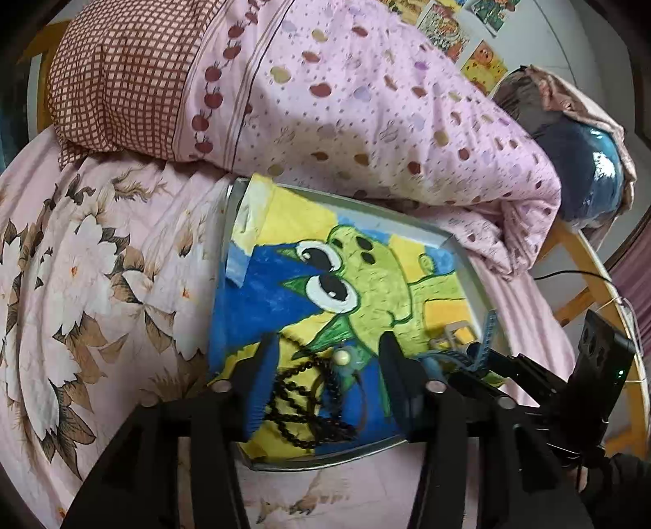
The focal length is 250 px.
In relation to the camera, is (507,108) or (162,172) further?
(507,108)

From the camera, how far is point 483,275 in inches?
15.70

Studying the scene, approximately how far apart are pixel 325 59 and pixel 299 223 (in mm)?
180

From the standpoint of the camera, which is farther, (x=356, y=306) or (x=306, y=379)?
(x=356, y=306)

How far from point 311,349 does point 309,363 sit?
0.02 metres

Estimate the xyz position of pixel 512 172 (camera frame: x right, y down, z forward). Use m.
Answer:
(0.269, -0.136, 0.272)

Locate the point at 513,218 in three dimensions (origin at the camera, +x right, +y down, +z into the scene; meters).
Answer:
(0.374, -0.095, 0.393)

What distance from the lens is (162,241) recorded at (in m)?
0.18

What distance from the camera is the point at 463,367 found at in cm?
16.7

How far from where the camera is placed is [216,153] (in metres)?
0.22

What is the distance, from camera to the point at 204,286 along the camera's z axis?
0.18 m

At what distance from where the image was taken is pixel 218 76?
159mm

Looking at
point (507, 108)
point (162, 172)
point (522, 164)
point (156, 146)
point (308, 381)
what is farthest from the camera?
point (507, 108)

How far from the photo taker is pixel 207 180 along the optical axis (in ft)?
0.81

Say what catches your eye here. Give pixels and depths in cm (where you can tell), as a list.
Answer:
- pale bead [341,358]: 17.4 cm
- pink floral bedsheet [99,263]

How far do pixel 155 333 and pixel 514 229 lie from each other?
57.6 cm

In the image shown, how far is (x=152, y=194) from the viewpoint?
213 millimetres

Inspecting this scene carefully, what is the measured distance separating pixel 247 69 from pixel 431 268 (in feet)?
1.09
